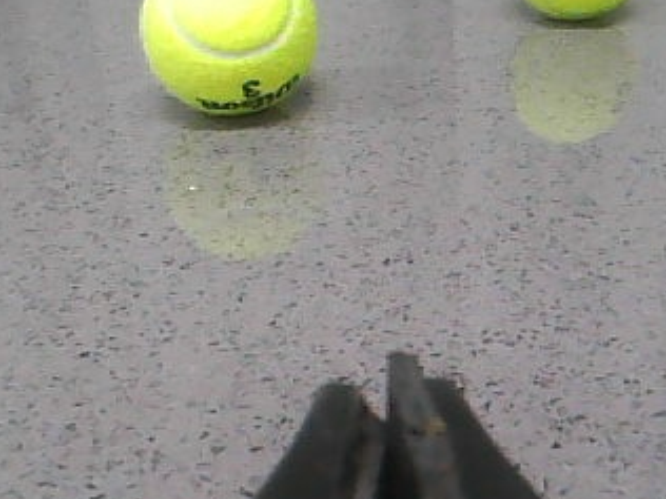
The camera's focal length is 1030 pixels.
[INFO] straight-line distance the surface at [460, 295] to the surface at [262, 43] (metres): 0.148
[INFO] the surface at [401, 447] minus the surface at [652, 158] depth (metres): -0.252
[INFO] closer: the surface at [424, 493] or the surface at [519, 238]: surface at [424, 493]
